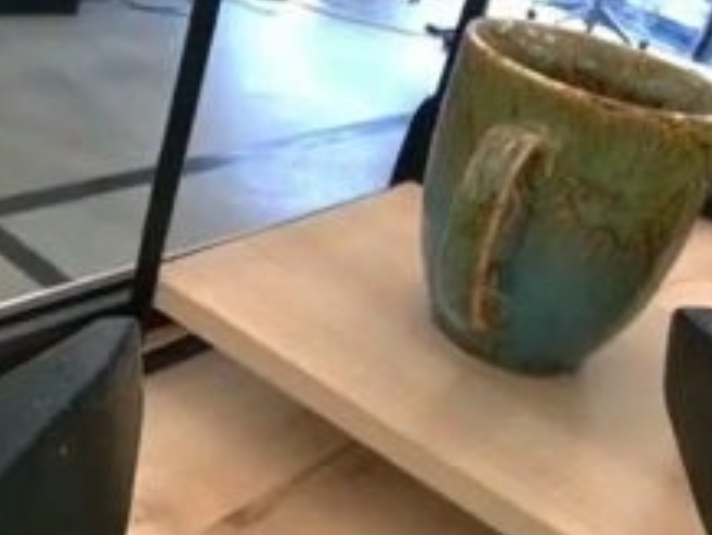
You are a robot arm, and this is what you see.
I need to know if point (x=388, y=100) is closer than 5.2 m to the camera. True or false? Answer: true
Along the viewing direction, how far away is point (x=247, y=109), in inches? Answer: That's 126.2 in.
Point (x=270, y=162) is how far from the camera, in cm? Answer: About 287.7 cm from the camera.
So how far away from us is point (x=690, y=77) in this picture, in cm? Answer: It's roughly 40.5 cm from the lens.
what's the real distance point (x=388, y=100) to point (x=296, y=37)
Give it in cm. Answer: ~64.3 cm
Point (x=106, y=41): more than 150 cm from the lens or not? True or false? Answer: true
